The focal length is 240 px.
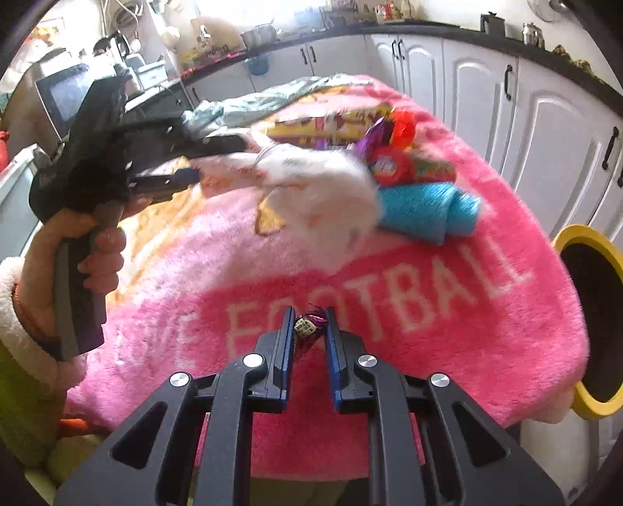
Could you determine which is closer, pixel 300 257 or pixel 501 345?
pixel 501 345

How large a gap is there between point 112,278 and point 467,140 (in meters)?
1.14

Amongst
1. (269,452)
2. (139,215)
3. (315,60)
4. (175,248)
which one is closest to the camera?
(269,452)

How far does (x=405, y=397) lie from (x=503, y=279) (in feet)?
0.47

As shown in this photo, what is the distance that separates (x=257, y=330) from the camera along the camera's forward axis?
0.529ft

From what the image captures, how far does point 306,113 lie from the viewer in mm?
397

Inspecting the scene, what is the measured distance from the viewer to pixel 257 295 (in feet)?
0.59

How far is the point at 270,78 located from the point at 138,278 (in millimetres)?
1570

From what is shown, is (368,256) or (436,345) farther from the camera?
(368,256)

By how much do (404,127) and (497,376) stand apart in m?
0.24

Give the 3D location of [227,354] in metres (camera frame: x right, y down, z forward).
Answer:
(-0.058, 0.070, 0.153)

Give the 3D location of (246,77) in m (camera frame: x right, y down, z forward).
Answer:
(-0.412, -1.172, 1.206)

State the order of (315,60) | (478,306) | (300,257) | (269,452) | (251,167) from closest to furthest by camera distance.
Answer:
(269,452), (478,306), (251,167), (300,257), (315,60)

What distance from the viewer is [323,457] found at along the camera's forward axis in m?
0.10

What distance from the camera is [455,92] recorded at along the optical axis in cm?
67.5

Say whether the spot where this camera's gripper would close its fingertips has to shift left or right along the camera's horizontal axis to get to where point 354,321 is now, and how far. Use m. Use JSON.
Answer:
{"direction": "right", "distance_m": 0.028}

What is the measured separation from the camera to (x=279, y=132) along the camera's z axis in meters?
0.20

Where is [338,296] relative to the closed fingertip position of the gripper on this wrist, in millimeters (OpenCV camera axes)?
(19, -9, 35)

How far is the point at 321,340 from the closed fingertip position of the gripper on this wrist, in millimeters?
24

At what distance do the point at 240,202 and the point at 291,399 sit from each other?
21.1 cm

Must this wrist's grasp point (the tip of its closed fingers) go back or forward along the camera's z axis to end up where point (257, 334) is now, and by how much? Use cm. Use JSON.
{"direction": "forward", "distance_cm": 3.0}

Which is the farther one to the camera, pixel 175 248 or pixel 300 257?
pixel 175 248

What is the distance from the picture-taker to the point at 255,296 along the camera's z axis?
18.0 cm

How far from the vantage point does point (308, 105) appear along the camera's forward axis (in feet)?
1.40

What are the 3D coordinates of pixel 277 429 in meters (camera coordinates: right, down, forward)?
(-0.019, 0.105, 0.116)

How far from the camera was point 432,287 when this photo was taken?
0.15m

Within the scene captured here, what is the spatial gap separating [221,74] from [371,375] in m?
1.75
